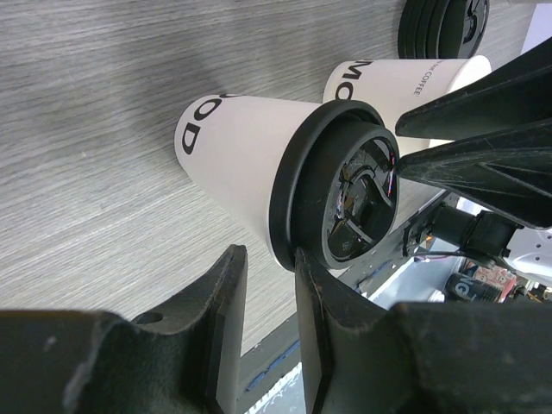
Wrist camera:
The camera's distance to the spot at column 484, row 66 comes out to 23.9 centimetres.
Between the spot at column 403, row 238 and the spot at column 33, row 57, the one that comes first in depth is the spot at column 33, row 57.
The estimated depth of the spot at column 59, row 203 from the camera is 18.6 centimetres.
